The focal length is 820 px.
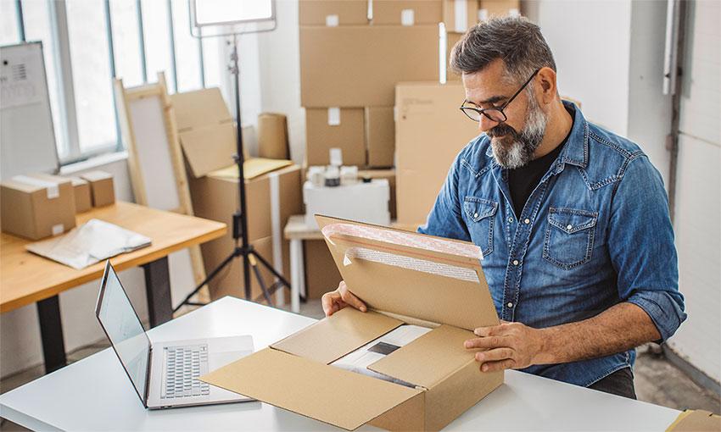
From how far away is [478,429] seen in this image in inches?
62.6

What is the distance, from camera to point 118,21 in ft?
13.2

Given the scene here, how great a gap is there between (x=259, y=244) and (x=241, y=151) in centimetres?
59

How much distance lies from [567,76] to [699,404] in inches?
63.7

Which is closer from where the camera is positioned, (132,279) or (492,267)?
(492,267)

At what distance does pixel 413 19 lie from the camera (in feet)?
13.2

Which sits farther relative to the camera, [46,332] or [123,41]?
[123,41]

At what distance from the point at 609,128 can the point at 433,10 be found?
1.10m

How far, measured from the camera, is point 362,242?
1733 millimetres

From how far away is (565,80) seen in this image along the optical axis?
3.93 meters

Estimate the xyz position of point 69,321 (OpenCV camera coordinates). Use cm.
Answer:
(-130, 47, 367)

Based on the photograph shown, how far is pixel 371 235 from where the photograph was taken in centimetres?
171

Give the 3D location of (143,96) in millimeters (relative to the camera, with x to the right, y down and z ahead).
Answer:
(-1020, -565, 3854)

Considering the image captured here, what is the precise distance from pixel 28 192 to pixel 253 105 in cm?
192

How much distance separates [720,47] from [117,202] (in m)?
2.50

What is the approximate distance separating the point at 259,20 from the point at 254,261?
1191 millimetres

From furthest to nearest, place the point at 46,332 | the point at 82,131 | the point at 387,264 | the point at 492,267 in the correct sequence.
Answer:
the point at 82,131 > the point at 46,332 > the point at 492,267 > the point at 387,264

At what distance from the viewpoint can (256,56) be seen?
15.2 ft

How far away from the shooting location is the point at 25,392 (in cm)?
181

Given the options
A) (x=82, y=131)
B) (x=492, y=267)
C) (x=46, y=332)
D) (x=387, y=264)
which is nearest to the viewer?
(x=387, y=264)

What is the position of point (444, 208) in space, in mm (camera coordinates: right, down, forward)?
(231, -20, 2238)

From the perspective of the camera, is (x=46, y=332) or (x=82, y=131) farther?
(x=82, y=131)

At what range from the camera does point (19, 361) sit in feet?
11.4
